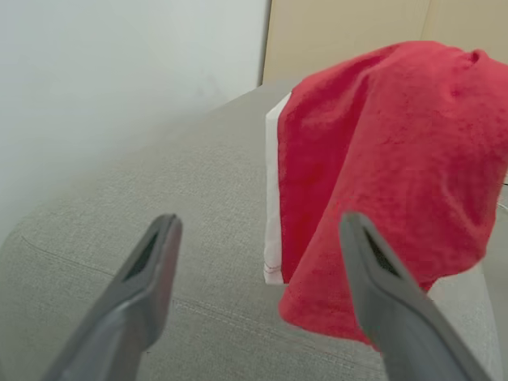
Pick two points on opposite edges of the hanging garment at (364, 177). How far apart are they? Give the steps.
Real size ≈ 13.4 cm
Endpoints: (275, 137), (490, 234)
Size in the image = √((490 - 275)² + (234 - 137)²) = 236 px
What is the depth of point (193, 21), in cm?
110.8
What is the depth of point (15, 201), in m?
0.707
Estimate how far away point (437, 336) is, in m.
0.067
